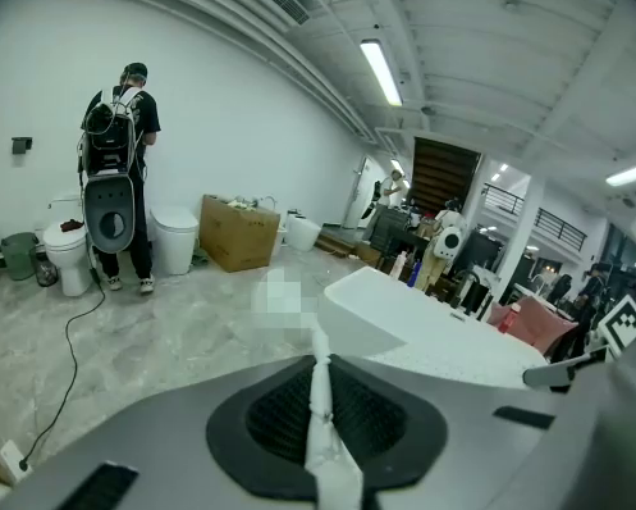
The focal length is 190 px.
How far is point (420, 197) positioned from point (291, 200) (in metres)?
3.055

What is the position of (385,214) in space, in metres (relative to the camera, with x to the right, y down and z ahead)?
(1.236, -0.746, 3.386)

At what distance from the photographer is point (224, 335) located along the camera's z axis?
1092 mm

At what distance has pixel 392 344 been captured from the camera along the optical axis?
0.682 meters

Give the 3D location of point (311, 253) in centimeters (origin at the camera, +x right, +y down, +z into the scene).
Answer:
(-10.9, -3.4, 324.6)

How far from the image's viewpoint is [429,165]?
3511mm

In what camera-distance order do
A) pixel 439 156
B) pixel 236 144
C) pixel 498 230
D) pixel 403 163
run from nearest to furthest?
pixel 236 144 < pixel 439 156 < pixel 403 163 < pixel 498 230

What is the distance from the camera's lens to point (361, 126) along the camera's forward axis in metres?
3.246

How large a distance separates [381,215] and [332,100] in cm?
210.9

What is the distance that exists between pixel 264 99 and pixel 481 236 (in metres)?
3.900

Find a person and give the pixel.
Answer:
(150,113)

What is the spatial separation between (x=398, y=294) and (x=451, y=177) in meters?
3.710

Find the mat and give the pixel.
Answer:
(333, 482)

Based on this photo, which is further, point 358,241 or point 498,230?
point 498,230

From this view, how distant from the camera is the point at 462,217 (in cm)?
216.1

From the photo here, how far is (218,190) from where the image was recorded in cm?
211.1

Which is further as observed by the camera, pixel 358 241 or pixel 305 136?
pixel 358 241

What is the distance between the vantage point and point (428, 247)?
7.861 ft

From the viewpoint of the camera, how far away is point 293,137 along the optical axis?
2.659m
